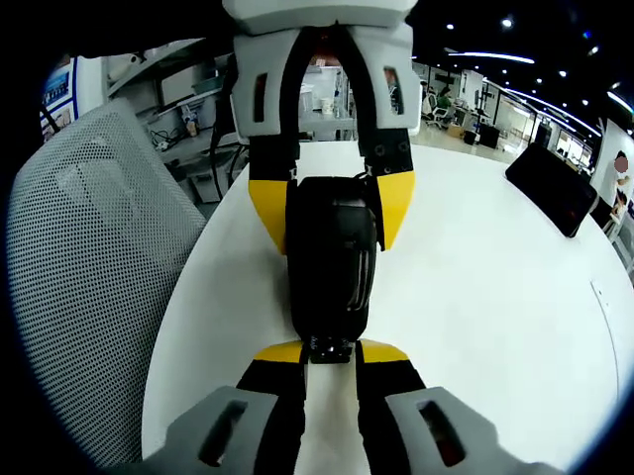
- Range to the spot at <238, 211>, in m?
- 0.239 meters
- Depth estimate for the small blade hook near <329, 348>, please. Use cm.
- 11.1 centimeters
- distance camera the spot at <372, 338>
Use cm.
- 12.8 centimeters
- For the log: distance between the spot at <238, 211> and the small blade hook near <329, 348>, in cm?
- 19.5 centimeters
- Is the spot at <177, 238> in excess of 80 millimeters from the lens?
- yes
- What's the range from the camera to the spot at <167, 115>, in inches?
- 33.7 inches
